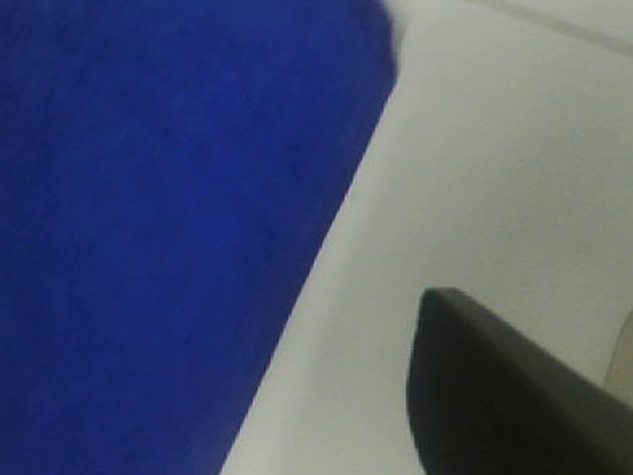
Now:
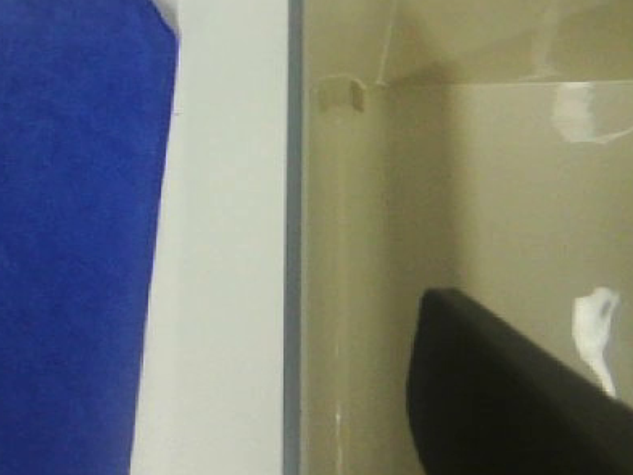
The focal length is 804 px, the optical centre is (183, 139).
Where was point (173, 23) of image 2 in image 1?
[393, 48]
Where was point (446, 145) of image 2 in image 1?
out of view
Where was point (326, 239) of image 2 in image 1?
out of view
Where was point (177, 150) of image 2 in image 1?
[331, 253]
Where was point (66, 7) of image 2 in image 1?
out of view
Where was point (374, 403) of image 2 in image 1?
out of view
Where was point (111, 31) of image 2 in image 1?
[290, 22]
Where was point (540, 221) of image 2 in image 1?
out of view
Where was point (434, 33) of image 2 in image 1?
out of view
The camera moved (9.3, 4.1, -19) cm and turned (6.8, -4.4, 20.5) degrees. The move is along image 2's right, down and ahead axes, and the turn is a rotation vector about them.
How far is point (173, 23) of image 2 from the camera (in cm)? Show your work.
In image 1: (393, 48)
Lens distortion: small
Corrected for the turn = (393, 48) rotated by (-6.8, 4.4, -20.5) degrees = (427, 62)
Shift in x = 427 - 173 = 254 px
Pixels from centre = 427 - 183 = 244 px
Depth = (focal length * move right - pixels from centre * move ahead) / shift = (804 * 9.3 - 244 * (-19)) / 254 = (7477.2 - (-4636)) / 254 = 12113.2 / 254 = 47.7 cm
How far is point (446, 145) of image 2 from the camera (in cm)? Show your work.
In image 1: out of view, so can't triangulate
Estimated depth ≈ 43.1 cm
